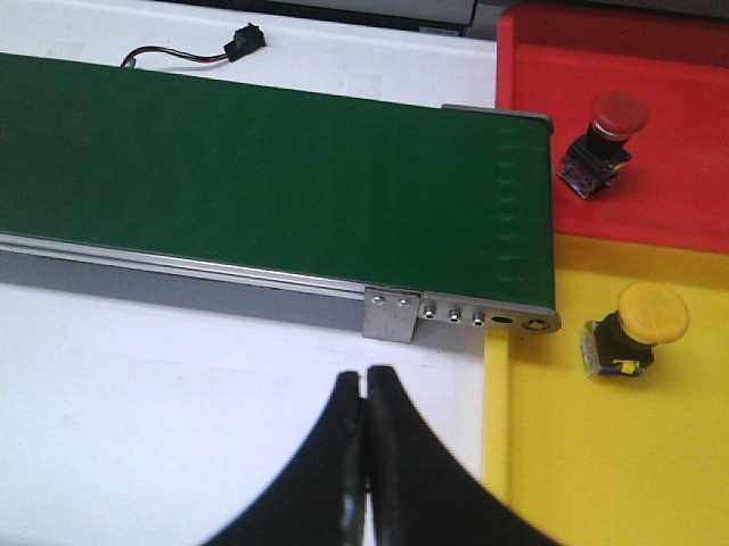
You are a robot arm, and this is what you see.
Query: Would turning the camera to the right make the yellow tray located at [600, 460] drift toward the edge of the frame?
Result: No
Query: If the picture were flipped upside down, would the yellow button located at [652, 312] be below the red button located at [619, 110]?
Result: No
Query: Splitting the photo into two halves along a vertical line through the gripper, is the red button located at [619, 110] found in the left or right part?
Result: Right
Query: Once the picture is rotated 180 degrees, which would have the larger top-origin y pixel value, the red button located at [619, 110] or the yellow button located at [652, 312]?
Result: The red button
